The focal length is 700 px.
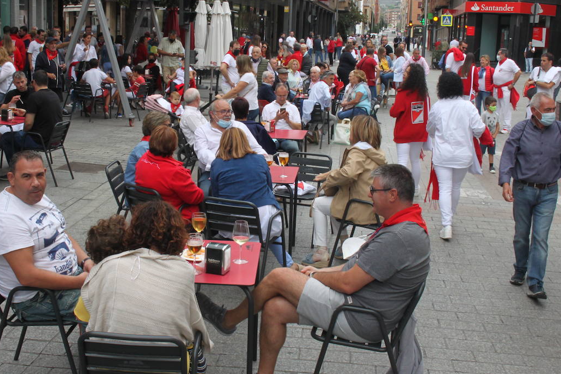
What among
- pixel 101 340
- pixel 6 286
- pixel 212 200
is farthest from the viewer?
pixel 212 200

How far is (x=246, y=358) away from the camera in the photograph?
15.7 feet

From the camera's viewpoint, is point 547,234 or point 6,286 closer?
point 6,286

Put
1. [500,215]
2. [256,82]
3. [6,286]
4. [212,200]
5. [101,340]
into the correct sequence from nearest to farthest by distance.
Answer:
1. [101,340]
2. [6,286]
3. [212,200]
4. [500,215]
5. [256,82]

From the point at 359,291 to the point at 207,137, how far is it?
13.2 feet

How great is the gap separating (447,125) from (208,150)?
261 centimetres

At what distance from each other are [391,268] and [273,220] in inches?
82.4

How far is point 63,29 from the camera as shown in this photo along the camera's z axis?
102 feet

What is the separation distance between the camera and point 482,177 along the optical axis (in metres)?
11.3

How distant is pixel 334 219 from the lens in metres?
7.15

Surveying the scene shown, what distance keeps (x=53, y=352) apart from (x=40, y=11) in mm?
24603

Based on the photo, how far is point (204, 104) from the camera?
1714 centimetres

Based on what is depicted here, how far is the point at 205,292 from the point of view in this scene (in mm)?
6036

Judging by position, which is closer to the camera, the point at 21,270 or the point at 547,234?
the point at 21,270

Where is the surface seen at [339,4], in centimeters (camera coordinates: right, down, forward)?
(671, -2071, 7886)

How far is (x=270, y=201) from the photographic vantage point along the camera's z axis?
588 centimetres

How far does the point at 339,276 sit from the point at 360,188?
2494mm

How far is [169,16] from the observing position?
65.7 ft

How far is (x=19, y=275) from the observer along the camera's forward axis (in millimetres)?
3915

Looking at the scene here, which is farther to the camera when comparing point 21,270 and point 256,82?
point 256,82

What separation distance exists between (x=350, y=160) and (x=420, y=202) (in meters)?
3.38

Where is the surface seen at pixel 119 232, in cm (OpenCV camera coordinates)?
(-82, 23, 351)

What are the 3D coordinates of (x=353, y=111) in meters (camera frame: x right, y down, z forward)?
(1.23, -1.28, 11.79)
